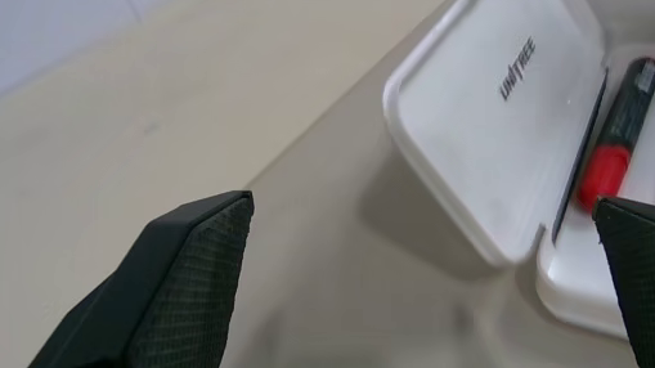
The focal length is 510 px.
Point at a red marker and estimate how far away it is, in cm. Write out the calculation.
Location: (615, 144)
Edge pixels: (603, 128), (636, 141)
Apparent span = √((636 - 603)² + (141 - 128)²) = 35 px
Real span ≈ 1.7 cm
Depth = focal length · real span / apparent span = 510 · 1.7 / 35 = 24.8 cm
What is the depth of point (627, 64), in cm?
30.1
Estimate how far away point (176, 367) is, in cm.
6.8
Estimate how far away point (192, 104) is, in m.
0.405
